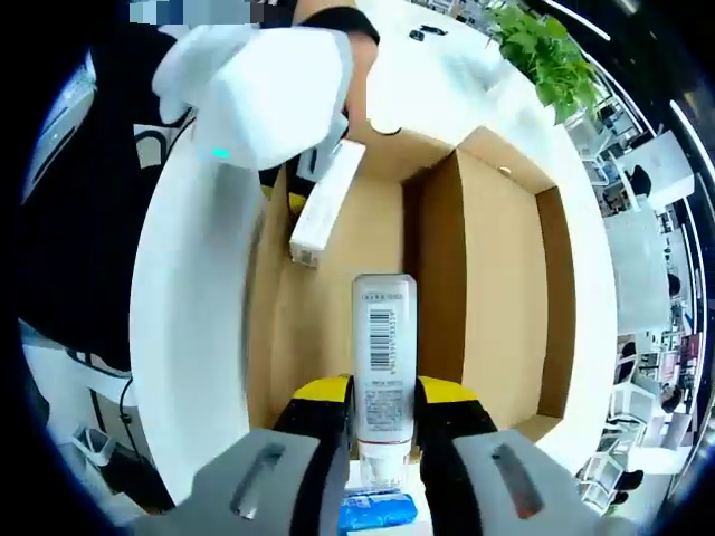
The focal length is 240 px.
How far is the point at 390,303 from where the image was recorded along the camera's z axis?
3.93 inches

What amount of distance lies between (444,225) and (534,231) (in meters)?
0.13

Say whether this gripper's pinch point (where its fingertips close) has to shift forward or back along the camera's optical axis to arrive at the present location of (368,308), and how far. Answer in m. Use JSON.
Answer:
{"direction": "back", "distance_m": 0.028}

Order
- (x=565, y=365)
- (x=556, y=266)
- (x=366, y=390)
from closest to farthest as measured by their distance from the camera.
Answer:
(x=366, y=390) → (x=565, y=365) → (x=556, y=266)

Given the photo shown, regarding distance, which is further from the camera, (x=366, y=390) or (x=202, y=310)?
(x=202, y=310)

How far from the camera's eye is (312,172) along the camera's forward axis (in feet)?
0.56

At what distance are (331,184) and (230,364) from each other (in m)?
0.20

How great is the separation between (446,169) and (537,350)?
0.23m

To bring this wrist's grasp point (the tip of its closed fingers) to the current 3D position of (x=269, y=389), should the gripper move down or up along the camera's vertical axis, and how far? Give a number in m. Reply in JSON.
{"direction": "down", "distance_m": 0.058}

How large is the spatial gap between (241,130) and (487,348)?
8.60 inches

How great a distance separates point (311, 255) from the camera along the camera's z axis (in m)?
0.20

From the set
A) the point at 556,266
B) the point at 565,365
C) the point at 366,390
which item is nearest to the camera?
the point at 366,390

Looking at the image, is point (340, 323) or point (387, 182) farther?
point (387, 182)

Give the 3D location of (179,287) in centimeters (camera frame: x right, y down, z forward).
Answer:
(-21.0, 1.7, 19.2)

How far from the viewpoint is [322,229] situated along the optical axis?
0.18m

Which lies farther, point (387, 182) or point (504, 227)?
point (387, 182)

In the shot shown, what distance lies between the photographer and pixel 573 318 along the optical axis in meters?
0.20

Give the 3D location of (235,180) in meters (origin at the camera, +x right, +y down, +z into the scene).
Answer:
(-0.165, -0.110, 0.232)

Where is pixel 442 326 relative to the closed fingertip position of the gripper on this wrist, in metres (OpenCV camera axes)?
(0.051, -0.007, 0.074)

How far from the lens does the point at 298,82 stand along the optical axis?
0.216 feet

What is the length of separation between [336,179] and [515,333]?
8.73 inches

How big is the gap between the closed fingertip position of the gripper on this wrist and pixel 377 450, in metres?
0.05

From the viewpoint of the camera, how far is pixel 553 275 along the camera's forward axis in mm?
227

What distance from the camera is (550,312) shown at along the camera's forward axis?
223 millimetres

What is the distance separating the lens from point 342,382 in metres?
0.10

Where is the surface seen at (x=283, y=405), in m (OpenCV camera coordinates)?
(-0.092, 0.137, 0.201)

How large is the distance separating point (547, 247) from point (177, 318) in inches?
17.43
